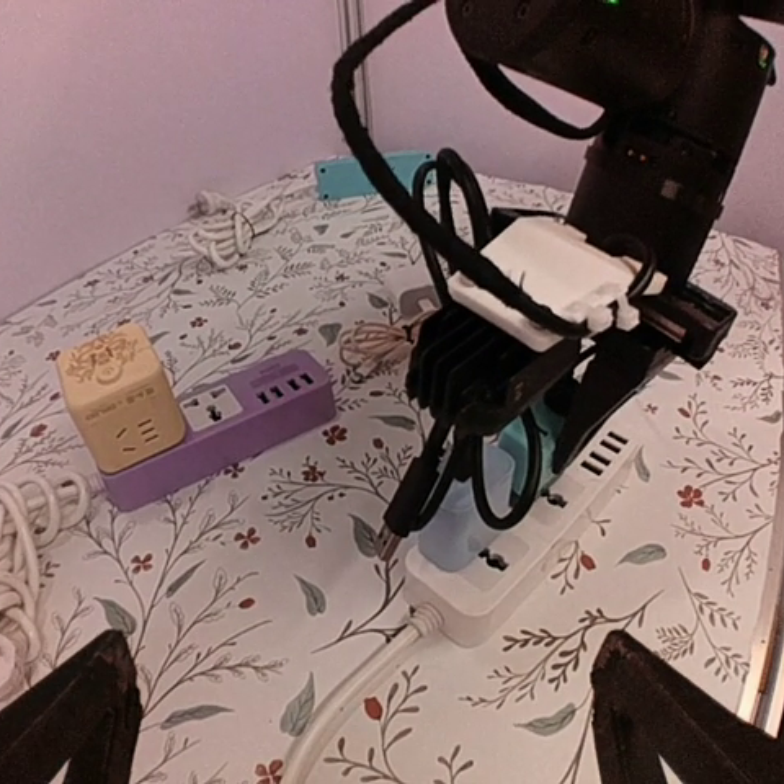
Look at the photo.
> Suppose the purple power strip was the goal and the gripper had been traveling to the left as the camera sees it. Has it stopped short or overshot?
Stopped short
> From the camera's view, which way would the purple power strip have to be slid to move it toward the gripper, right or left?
Right
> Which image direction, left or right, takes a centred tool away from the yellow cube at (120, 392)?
Right
